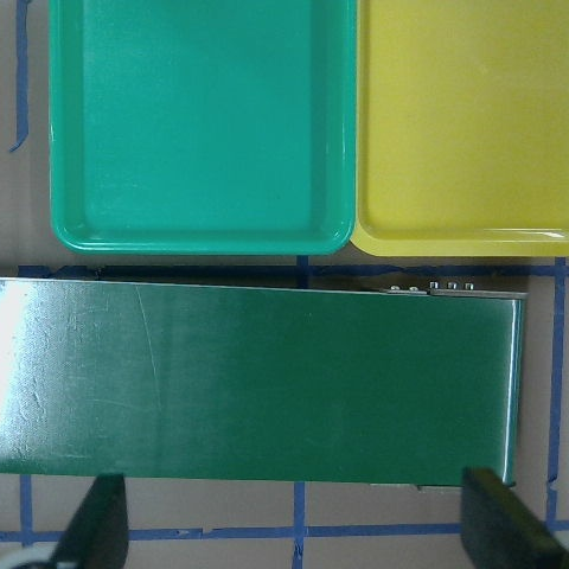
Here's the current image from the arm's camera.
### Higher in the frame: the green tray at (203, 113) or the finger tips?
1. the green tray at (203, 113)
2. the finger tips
1

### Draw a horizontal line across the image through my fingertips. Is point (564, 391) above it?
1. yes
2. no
1

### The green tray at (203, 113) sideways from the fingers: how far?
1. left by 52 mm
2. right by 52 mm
1

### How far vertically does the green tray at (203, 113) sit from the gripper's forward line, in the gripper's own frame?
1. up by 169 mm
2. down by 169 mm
1

